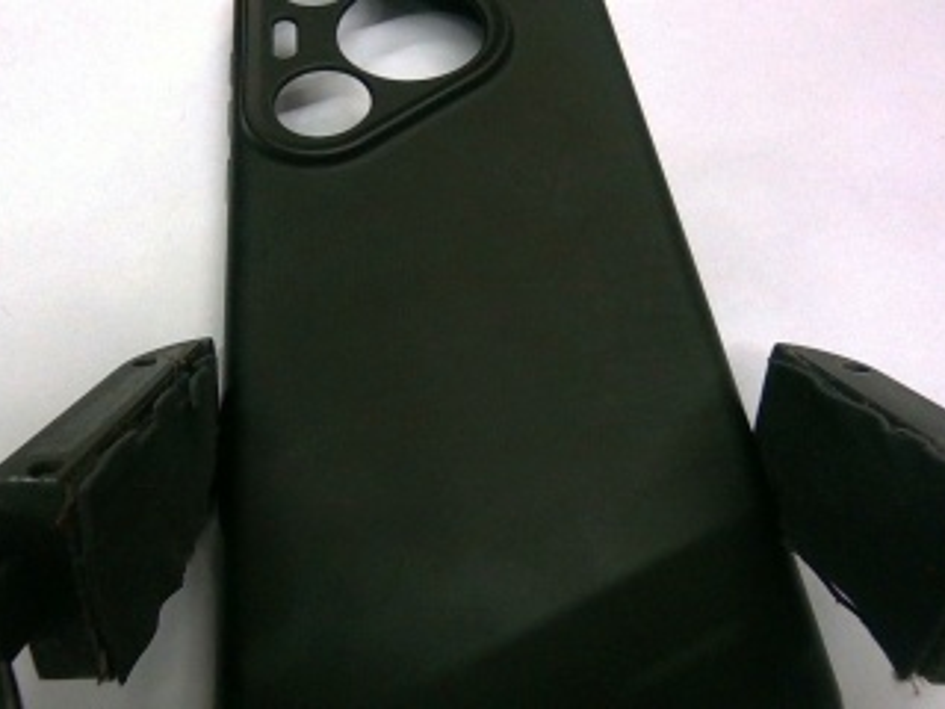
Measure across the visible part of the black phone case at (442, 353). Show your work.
True size ~ 7.2 cm
Opposite edges: (230, 354), (723, 352)
Size in pixels = sqrt((723 - 230)**2 + (354 - 352)**2) = 493 px
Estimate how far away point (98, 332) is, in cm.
10.9
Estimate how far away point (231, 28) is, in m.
0.14
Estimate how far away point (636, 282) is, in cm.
10.2
